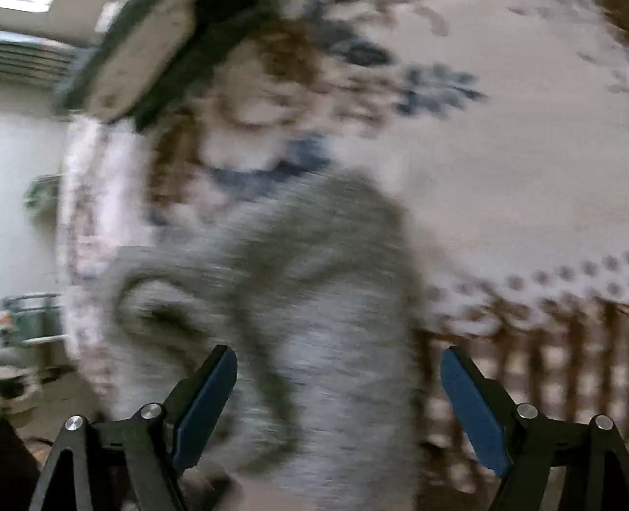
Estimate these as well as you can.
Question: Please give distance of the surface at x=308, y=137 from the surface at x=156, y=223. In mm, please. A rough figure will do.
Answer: About 267 millimetres.

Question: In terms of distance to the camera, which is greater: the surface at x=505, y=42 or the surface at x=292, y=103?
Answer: The surface at x=292, y=103.

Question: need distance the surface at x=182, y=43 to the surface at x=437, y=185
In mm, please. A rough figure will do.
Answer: About 412 millimetres.

